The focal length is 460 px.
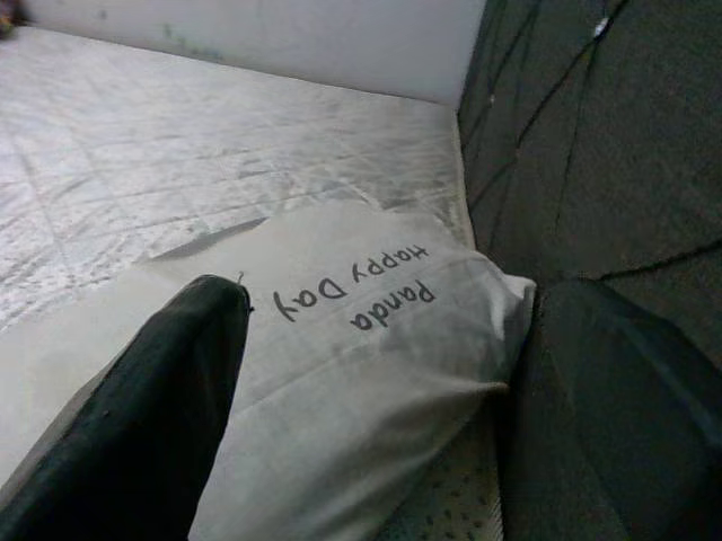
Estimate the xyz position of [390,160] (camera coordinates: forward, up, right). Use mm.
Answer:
(914, 210, 59)

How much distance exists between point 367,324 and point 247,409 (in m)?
0.10

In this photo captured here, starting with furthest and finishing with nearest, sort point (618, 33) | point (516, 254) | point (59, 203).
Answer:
point (59, 203) > point (516, 254) > point (618, 33)

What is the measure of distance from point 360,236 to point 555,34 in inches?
12.62

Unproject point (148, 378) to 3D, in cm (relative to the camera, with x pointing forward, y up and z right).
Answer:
(6.3, -1.5, -2.9)

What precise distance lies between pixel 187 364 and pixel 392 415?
0.845 ft

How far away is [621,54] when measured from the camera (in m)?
0.34

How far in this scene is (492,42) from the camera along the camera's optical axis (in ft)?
2.85

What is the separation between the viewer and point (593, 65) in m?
0.39

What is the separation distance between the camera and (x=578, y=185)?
37.0 centimetres

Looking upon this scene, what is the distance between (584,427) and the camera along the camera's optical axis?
3.46 inches

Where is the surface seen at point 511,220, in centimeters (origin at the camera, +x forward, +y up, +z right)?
(53.2, 5.3, 17.4)

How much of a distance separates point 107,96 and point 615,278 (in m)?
1.05

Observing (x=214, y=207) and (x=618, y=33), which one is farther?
(x=214, y=207)

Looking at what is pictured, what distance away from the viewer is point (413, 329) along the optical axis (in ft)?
1.16

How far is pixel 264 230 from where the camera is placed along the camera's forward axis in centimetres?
46.9

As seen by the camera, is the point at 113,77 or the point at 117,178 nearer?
the point at 117,178

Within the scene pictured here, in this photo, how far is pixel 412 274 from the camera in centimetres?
38.0

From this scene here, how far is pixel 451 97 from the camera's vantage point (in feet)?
3.91

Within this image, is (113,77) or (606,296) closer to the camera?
(606,296)

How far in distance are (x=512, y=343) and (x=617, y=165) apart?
17.1cm

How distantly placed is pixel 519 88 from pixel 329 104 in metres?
0.58

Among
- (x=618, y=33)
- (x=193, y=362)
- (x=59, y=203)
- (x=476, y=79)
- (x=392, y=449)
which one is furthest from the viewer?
(x=476, y=79)
